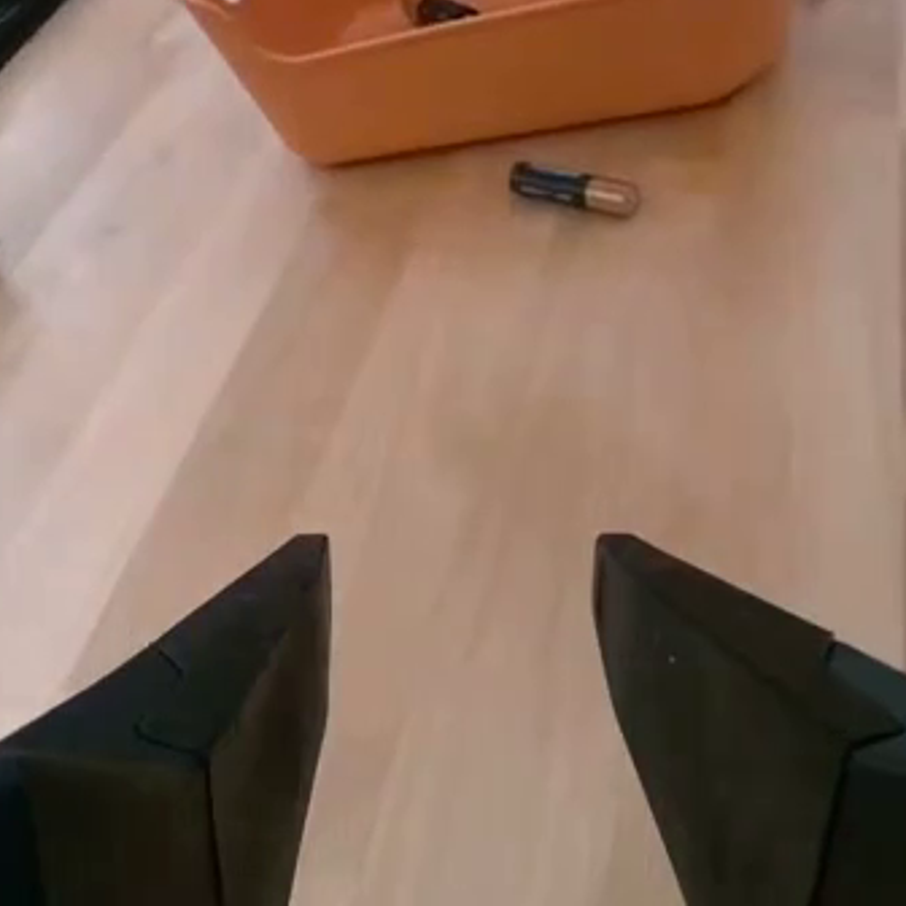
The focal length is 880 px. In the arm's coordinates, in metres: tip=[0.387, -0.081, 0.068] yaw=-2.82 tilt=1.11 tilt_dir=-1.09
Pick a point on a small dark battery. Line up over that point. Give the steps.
Small dark battery: at (591, 192)
Spot straight below the gripper: (573, 794)
Offset right in the picture ≈ 0.031 m
Offset up in the picture ≈ 0.167 m
Picture right, in the arm's axes = (cos(yaw), sin(yaw)) = (cos(-2.82), sin(-2.82)) = (-0.949, -0.316)
Picture up, in the arm's axes = (-sin(yaw), cos(yaw)) = (0.316, -0.949)
Move = offset right · picture right + offset up · picture up = 0.031 · (-0.949, -0.316) + 0.167 · (0.316, -0.949) = (0.023, -0.168) m
New position = tip + move = (0.387, -0.081) + (0.023, -0.168) = (0.410, -0.249) m
Length of the move = √(0.023² + (-0.168)²) = 0.170 m
Already lined up (within 0.02 m)? 0.170 ≥ 0.02, so no
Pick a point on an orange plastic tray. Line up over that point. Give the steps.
Orange plastic tray: at (629, 28)
Spot straight below the gripper: (573, 794)
Offset right in the picture ≈ 0.052 m
Offset up in the picture ≈ 0.197 m
Picture right, in the arm's axes = (cos(yaw), sin(yaw)) = (cos(-2.82), sin(-2.82)) = (-0.949, -0.316)
Picture up, in the arm's axes = (-sin(yaw), cos(yaw)) = (0.316, -0.949)
Move = offset right · picture right + offset up · picture up = 0.052 · (-0.949, -0.316) + 0.197 · (0.316, -0.949) = (0.013, -0.203) m
New position = tip + move = (0.387, -0.081) + (0.013, -0.203) = (0.400, -0.284) m
Length of the move = √(0.013² + (-0.203)²) = 0.203 m
Already lined up (within 0.02 m)? 0.203 ≥ 0.02, so no
